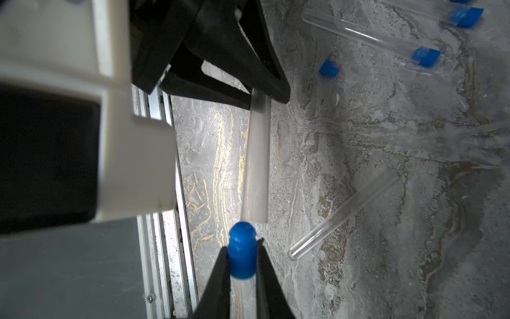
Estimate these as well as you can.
<question>If pixel size alone were used to judge real size, would that method underestimate or overestimate the loose stopper at pixel (x=328, y=67) relative to the blue stopper at pixel (x=242, y=256)?</question>
<answer>Underestimate</answer>
<question>If crop_x is updated from the blue stopper at pixel (x=242, y=256)'s center x to the loose stopper at pixel (x=328, y=67)'s center x, does the crop move toward the left or right?</question>
<answer>Right</answer>
<question>If we want the blue stopper at pixel (x=242, y=256) and the loose stopper at pixel (x=328, y=67) less likely to touch, which way should the loose stopper at pixel (x=328, y=67) be nudged sideways in the picture, left or right?</question>
<answer>Right</answer>
<question>Turn the image upside down: which of the blue stopper at pixel (x=242, y=256) or the loose stopper at pixel (x=328, y=67) would now appear lower?</question>
<answer>The loose stopper</answer>
